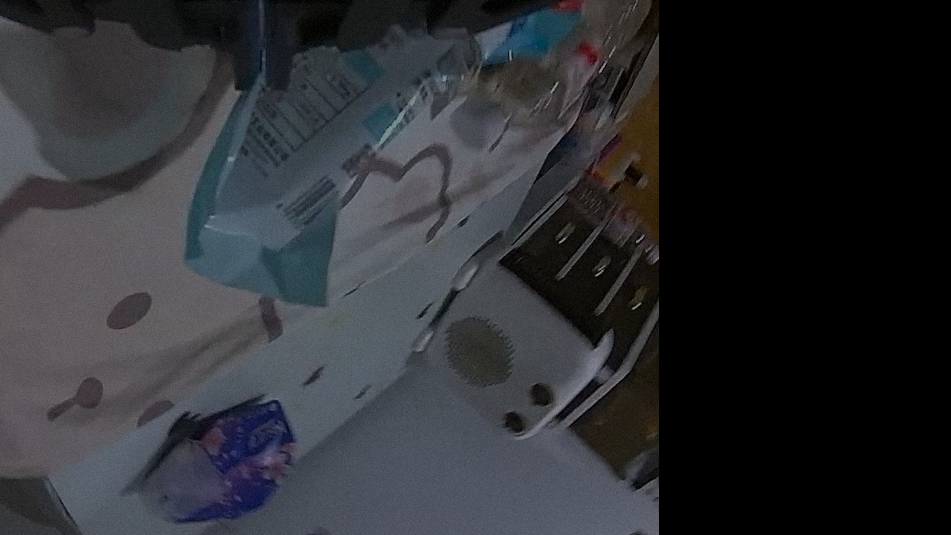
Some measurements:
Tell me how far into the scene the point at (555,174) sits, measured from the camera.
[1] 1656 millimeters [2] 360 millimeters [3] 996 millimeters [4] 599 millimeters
[3]
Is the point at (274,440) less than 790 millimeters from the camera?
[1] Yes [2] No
[1]
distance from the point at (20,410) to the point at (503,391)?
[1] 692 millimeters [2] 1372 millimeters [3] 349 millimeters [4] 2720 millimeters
[1]
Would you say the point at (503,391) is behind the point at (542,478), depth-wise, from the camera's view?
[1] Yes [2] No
[2]
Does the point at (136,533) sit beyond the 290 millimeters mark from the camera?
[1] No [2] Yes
[2]
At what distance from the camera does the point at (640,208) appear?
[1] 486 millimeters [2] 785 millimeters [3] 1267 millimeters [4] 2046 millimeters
[3]
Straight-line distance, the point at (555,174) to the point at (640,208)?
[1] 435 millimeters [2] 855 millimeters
[1]
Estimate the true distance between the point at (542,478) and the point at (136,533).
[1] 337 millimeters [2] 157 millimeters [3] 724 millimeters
[3]
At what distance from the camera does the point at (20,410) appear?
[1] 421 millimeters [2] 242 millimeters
[2]
